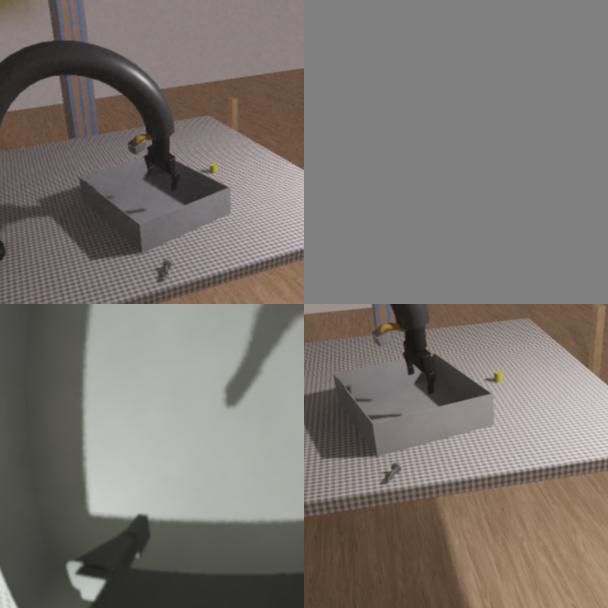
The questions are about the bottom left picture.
How much is the distance from the spot at pixel <41, 424> to the bin seen at <202, 389>? [m] Format: JSON
Answer: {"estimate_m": 0.116}
Say the depth of the spot at pixel <138, 307>. [m] Format: JSON
Answer: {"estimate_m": 0.163}
So how far is the spot at pixel <138, 307> from the spot at pixel <12, 392>? [m] Format: JSON
Answer: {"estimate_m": 0.098}
what is distance of the bin seen at <202, 389> to the camera
[m] Format: JSON
Answer: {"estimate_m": 0.177}
Looking at this photo, what's the depth of the spot at pixel <80, 428>? [m] Format: JSON
Answer: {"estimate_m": 0.194}
From the camera, how far is the spot at pixel <46, 439>? [m] Format: JSON
Answer: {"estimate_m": 0.199}
